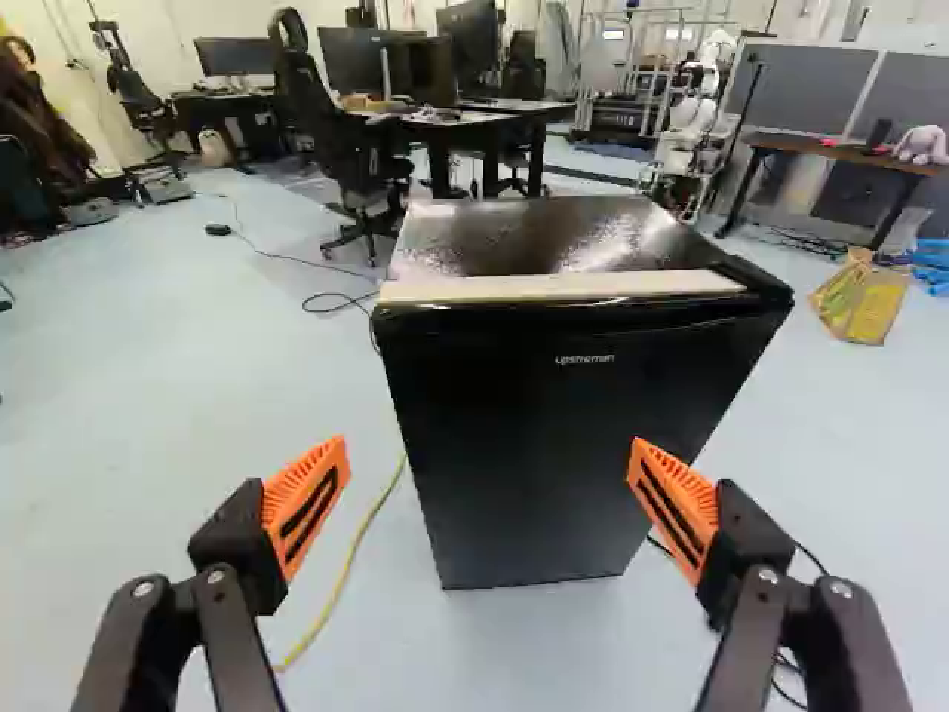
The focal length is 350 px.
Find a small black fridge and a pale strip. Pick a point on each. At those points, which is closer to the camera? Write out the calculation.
Small black fridge: pixel (555, 459), depth ≈ 54.6 cm
Pale strip: pixel (564, 285), depth ≈ 41.4 cm
Compare the depths: 41.4 < 54.6
Answer: pale strip
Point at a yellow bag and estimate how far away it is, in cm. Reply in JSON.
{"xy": [863, 297], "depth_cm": 167.6}
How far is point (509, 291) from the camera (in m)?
0.41
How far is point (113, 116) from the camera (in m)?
4.07
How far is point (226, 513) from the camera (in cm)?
11.8
